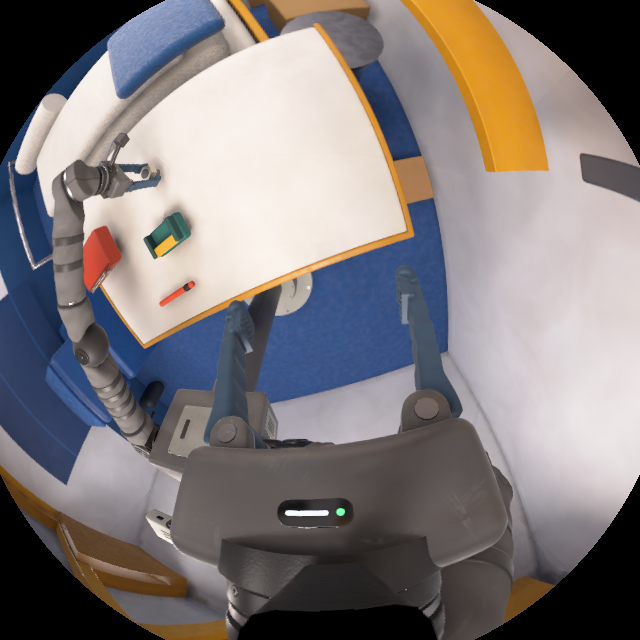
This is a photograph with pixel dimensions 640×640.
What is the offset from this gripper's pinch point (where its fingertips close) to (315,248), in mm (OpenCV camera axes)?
(-12, -165, 352)

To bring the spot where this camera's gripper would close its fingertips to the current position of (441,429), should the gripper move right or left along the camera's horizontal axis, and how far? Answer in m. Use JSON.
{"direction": "right", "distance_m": 0.034}

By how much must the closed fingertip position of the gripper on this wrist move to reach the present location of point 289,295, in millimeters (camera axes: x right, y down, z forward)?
(-201, -143, 1215)

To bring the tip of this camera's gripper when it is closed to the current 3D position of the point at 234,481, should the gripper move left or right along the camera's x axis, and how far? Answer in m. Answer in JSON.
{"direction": "left", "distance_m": 0.025}

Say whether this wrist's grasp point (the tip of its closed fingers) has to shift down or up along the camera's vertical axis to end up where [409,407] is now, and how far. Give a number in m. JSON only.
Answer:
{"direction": "down", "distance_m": 0.049}

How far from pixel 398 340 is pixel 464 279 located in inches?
32.14

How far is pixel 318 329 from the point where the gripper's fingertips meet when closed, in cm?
155.0

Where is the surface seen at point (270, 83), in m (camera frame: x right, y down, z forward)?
(-0.117, -0.561, 0.272)

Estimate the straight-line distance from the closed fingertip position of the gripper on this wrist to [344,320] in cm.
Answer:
151.7

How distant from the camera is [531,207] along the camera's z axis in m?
0.422

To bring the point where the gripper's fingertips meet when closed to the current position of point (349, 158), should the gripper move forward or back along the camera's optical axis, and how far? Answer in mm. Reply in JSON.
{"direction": "forward", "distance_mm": 223}

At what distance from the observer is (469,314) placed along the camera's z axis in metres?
1.267

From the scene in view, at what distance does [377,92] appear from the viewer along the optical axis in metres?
0.745

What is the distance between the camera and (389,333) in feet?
5.798

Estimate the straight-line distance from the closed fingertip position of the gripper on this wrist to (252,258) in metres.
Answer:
0.428

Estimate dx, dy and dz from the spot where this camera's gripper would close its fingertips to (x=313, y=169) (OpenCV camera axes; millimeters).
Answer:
(-16, -333, 239)

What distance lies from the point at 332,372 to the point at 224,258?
1.672 meters

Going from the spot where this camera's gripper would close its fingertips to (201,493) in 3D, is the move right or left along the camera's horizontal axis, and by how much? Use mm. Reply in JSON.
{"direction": "left", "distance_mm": 36}

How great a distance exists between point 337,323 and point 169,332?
4.098 ft

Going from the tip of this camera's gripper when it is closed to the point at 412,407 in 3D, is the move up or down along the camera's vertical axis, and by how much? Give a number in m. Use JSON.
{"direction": "down", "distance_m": 0.049}
